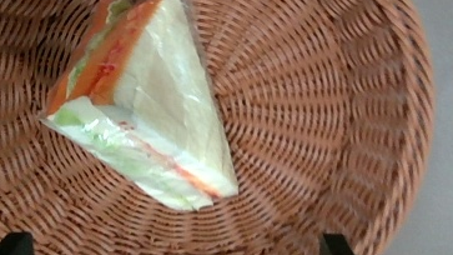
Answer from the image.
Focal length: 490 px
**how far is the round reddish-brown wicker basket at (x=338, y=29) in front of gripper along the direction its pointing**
roughly 16.4 centimetres

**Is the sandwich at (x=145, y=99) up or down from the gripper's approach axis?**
up

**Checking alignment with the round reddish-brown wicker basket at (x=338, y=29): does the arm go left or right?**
right

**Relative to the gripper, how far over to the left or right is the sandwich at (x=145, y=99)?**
left 2.1 centimetres

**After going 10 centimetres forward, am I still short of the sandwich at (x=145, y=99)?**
no

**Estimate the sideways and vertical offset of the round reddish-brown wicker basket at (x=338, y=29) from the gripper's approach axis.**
right 9.2 centimetres; up 6.3 centimetres

